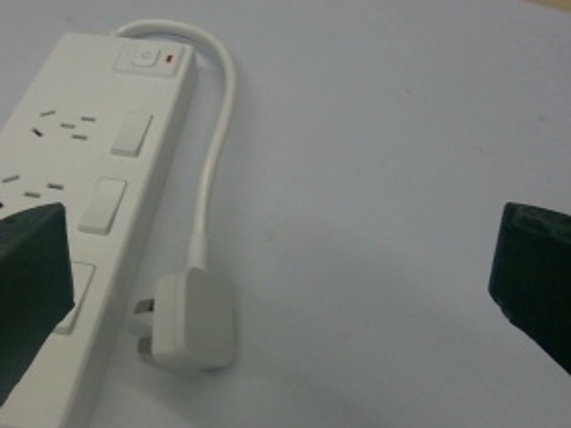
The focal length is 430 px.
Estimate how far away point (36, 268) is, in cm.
7.7
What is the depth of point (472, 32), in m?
0.305
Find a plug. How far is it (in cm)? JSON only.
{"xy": [189, 343], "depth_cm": 15.5}
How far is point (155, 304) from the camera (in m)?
0.165
